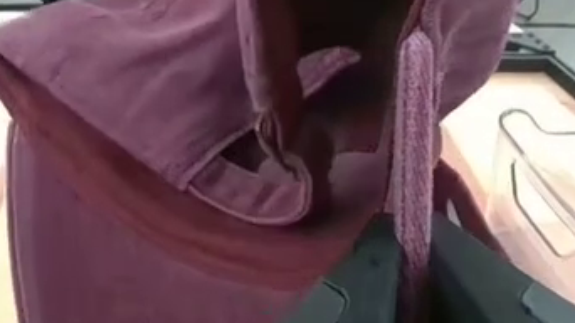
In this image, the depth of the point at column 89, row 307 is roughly 18.9 centimetres.
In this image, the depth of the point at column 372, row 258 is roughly 8.1 centimetres.
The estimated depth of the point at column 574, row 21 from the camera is 330.1 centimetres.
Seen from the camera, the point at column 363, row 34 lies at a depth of 17.7 centimetres.
